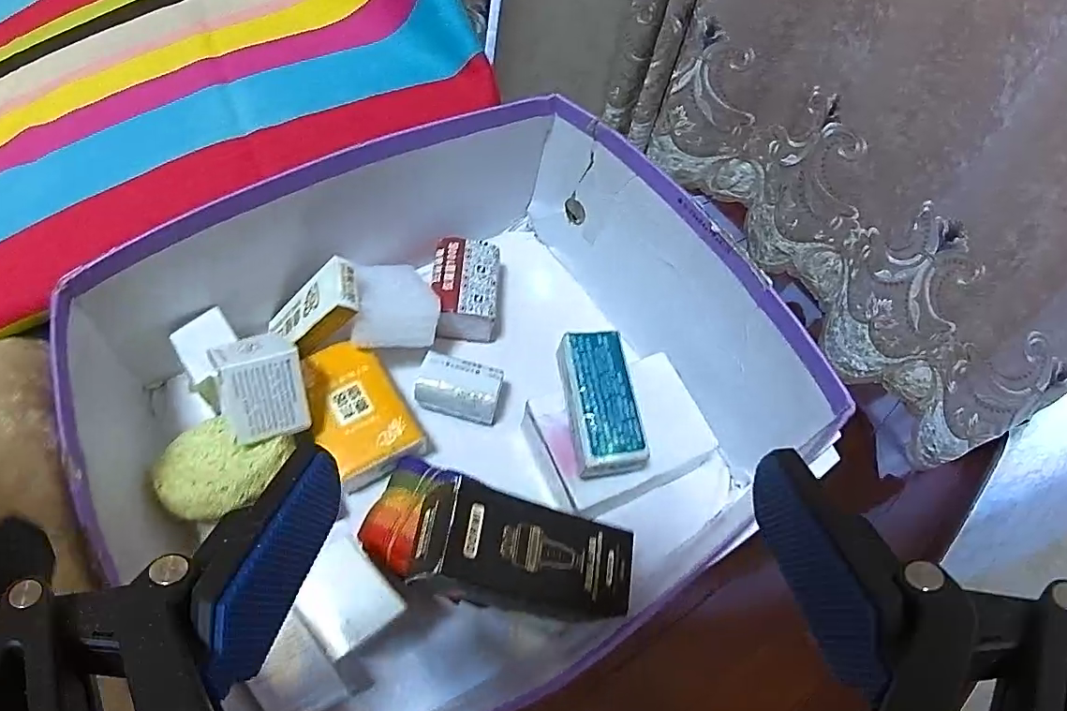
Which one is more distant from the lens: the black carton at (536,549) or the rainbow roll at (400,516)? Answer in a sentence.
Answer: Of the black carton at (536,549) and the rainbow roll at (400,516), the more distant from the viewpoint is the rainbow roll.
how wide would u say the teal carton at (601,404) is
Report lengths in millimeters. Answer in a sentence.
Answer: The physical width of the teal carton at (601,404) comes out to 34 millimeters.
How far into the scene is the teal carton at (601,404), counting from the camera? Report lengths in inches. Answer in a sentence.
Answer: The distance from the camera to the teal carton at (601,404) is 10.8 inches.
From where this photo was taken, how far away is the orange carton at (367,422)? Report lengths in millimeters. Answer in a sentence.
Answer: The orange carton at (367,422) is at a depth of 278 millimeters.
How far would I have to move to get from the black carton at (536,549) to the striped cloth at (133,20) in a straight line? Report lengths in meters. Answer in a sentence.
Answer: As the crow flies, the black carton at (536,549) to the striped cloth at (133,20) is 0.492 meters.
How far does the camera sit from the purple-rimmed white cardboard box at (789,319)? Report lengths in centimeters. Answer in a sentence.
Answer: From where the picture was taken, the purple-rimmed white cardboard box at (789,319) is about 25.4 centimeters away.
